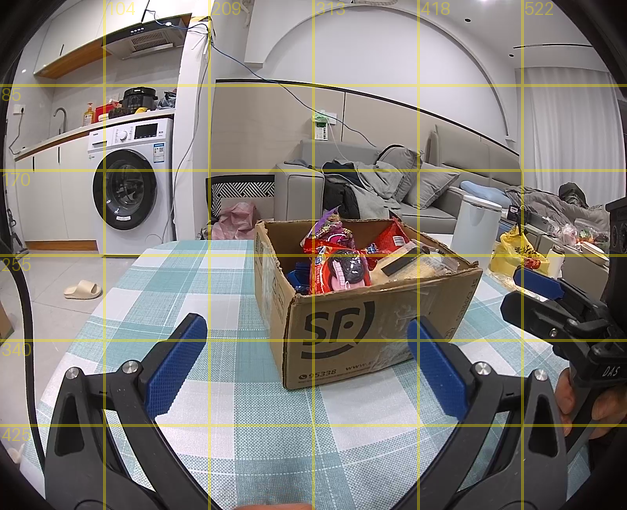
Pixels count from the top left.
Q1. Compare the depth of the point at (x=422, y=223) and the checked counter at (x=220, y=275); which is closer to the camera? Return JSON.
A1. {"result": "checked counter at (x=220, y=275)"}

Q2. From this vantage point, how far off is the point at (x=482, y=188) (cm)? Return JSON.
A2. {"result_cm": 227.9}

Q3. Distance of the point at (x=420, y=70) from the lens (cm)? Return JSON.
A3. {"result_cm": 214.5}

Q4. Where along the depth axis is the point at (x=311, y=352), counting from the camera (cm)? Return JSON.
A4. {"result_cm": 20.6}

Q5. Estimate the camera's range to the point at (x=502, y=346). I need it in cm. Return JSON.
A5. {"result_cm": 28.4}

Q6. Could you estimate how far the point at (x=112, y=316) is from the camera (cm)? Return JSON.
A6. {"result_cm": 27.8}

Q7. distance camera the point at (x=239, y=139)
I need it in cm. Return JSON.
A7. {"result_cm": 210.9}

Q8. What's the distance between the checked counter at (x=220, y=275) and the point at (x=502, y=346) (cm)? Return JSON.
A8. {"result_cm": 54.5}

